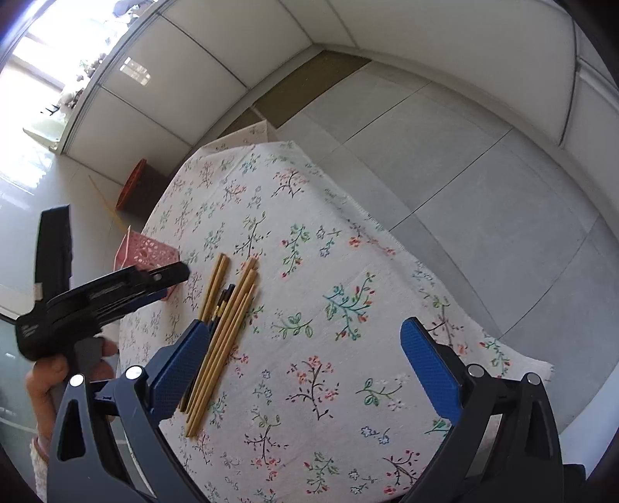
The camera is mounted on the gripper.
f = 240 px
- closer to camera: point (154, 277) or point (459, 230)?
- point (154, 277)
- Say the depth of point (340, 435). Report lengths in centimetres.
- about 14.7 centimetres
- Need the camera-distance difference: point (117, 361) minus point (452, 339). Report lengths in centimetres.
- about 30.9 centimetres
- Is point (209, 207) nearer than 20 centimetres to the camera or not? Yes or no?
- no
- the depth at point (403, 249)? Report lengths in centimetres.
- about 21.7 centimetres
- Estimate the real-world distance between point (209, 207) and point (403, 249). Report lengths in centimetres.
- about 29.0 centimetres
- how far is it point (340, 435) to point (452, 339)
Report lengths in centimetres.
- about 11.3 centimetres
